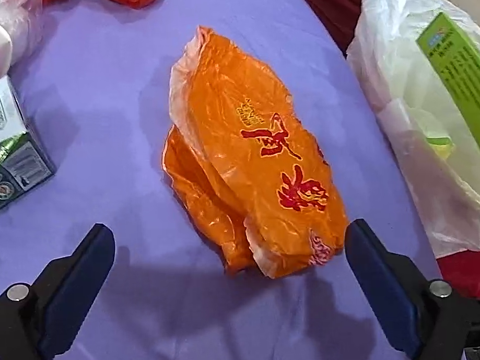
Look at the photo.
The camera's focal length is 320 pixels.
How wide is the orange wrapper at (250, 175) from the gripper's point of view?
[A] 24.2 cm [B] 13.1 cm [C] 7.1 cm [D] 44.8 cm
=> C
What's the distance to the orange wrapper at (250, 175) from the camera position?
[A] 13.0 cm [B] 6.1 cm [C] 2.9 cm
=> A
